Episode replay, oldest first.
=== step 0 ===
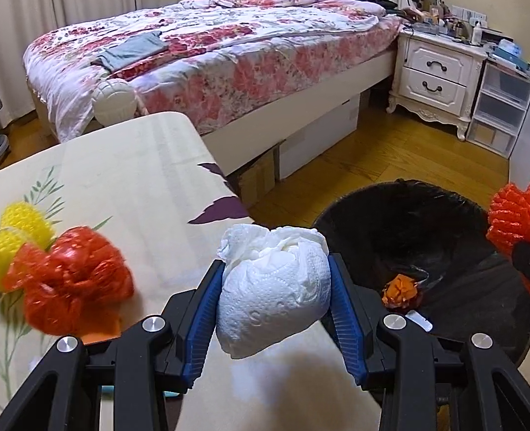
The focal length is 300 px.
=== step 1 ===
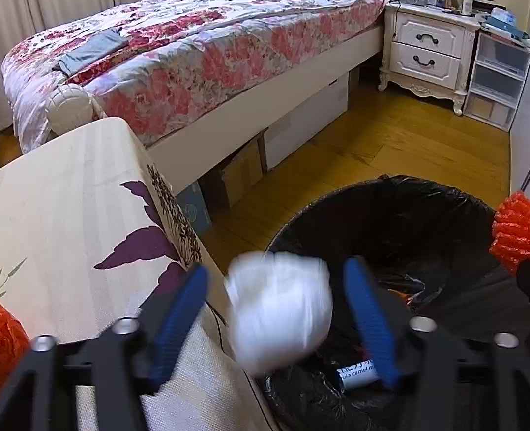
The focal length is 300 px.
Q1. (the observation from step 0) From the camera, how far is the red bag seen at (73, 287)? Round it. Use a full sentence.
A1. The red bag seen at (73, 287) sits 14 centimetres from the camera.

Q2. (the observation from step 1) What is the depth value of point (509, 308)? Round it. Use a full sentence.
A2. The camera depth at point (509, 308) is 21 centimetres.

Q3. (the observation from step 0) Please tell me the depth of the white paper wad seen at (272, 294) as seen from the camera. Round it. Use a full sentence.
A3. The distance between the lens and the white paper wad seen at (272, 294) is 10 centimetres.

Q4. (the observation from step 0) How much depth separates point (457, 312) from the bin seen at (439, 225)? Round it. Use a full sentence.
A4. Relative to the camera, the bin seen at (439, 225) is deeper than point (457, 312) by 6 centimetres.

